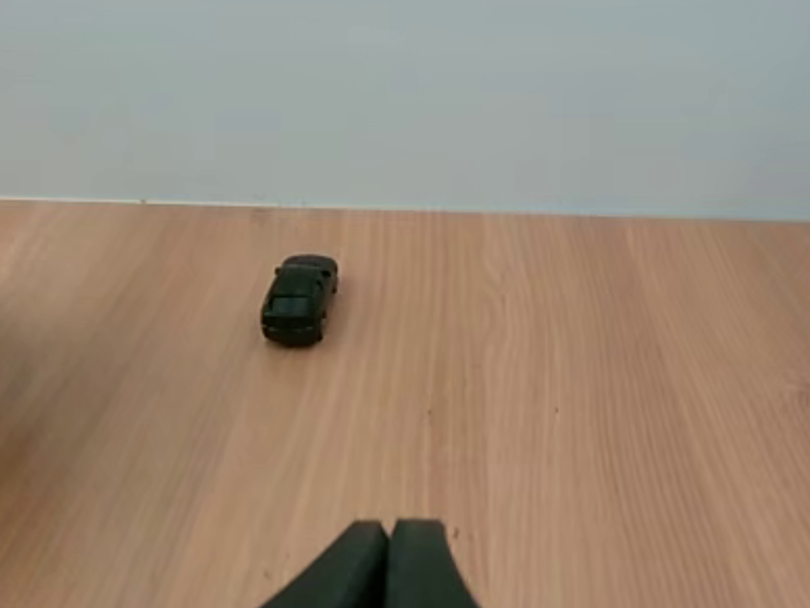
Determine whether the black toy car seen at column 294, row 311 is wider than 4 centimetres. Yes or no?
No.
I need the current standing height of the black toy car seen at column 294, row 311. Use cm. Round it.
Its top is 2 centimetres up.
